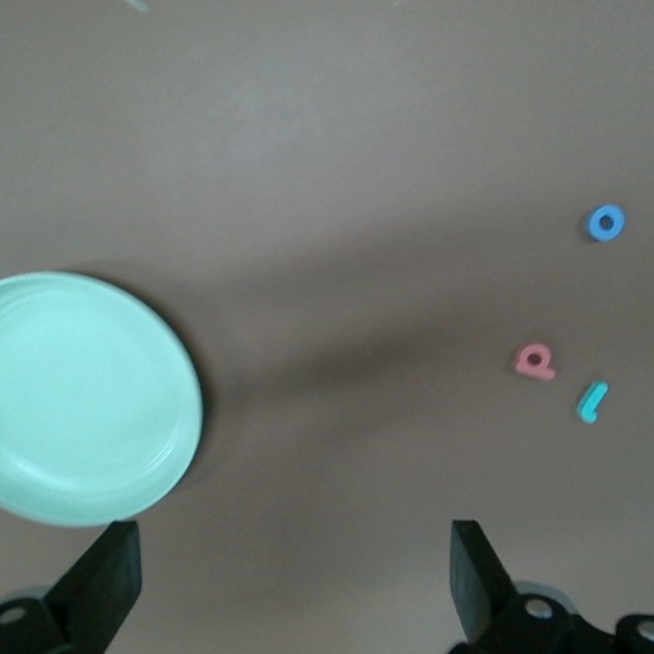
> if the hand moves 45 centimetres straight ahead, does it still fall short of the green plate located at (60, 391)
no
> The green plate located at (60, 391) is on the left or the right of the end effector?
left
